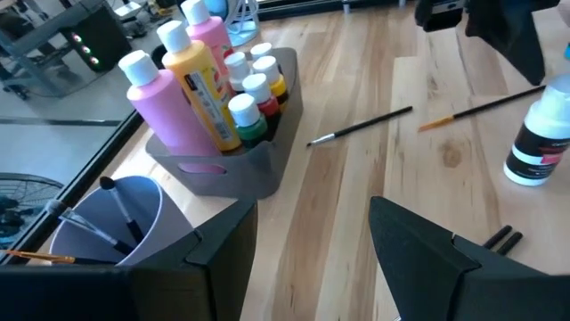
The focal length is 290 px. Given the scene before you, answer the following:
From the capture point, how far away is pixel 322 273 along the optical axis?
256 millimetres

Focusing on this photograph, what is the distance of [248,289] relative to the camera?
0.861ft

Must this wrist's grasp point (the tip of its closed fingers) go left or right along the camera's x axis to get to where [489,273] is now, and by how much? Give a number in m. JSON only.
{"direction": "right", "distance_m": 0.028}

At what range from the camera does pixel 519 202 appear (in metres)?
0.253

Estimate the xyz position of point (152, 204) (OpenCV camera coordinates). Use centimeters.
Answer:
(-10.3, 3.2, 22.1)

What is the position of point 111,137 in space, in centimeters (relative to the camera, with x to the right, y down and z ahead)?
(-28.4, -4.1, 46.4)

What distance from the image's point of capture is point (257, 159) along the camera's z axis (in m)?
0.280

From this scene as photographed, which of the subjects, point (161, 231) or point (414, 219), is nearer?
point (414, 219)

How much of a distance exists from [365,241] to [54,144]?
2895 millimetres

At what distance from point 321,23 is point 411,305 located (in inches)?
24.14

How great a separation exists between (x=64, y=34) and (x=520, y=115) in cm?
375.3

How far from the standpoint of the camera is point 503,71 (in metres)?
0.368

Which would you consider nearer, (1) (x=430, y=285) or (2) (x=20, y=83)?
(1) (x=430, y=285)

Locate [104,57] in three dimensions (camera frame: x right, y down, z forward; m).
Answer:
(-1.977, -1.144, 3.098)

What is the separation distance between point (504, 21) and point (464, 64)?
0.200m

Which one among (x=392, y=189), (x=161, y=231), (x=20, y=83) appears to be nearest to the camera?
(x=161, y=231)

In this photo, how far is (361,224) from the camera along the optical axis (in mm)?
277

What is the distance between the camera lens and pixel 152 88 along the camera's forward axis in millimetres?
264

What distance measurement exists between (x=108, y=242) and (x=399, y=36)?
0.505m

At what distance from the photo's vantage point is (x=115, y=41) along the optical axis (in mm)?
3192

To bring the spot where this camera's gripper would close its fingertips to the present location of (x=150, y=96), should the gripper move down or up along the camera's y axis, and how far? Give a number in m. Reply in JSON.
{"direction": "up", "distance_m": 0.080}

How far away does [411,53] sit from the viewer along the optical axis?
1.457 feet

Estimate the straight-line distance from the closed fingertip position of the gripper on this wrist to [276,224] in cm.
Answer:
19.7

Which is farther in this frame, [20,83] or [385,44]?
[20,83]

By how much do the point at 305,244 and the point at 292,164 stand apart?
0.107 m

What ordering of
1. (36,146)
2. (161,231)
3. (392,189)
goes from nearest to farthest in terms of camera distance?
(161,231) < (392,189) < (36,146)

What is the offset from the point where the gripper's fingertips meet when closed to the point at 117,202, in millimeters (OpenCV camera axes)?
(-134, 10, 100)
